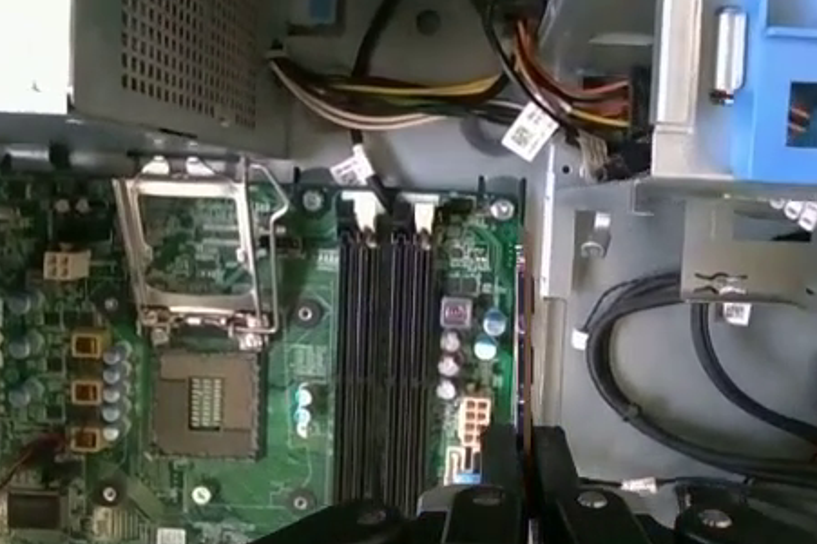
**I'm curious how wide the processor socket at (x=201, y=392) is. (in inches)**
Maybe 1.6 inches.

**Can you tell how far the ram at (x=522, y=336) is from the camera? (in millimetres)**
Its depth is about 281 millimetres.

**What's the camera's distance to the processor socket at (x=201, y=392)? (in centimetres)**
I'd say 27.7 centimetres.

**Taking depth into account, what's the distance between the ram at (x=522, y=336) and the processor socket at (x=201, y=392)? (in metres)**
I get 0.127 metres.

